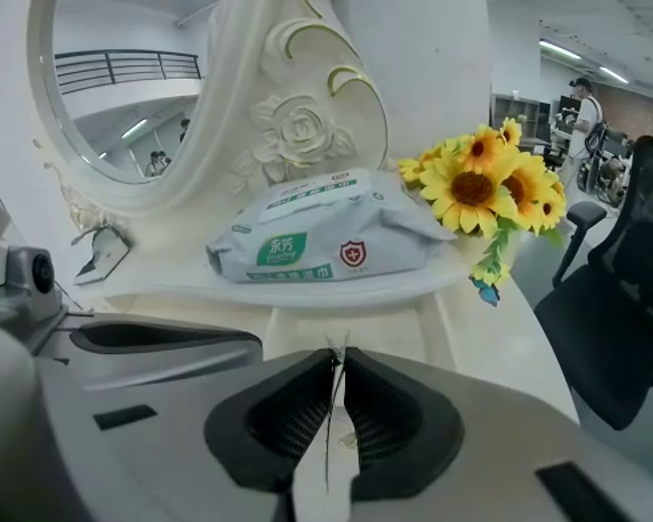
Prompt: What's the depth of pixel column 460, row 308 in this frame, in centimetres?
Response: Its depth is about 20.4 cm.

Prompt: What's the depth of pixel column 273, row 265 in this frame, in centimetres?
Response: Its depth is about 14.3 cm.

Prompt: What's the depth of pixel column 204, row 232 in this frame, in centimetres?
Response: Its depth is about 28.2 cm.

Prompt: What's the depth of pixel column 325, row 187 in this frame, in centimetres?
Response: Its depth is about 15.6 cm.

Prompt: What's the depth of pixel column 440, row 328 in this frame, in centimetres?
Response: Its depth is about 13.7 cm.

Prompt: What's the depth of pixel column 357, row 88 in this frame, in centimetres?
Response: Its depth is about 15.0 cm.

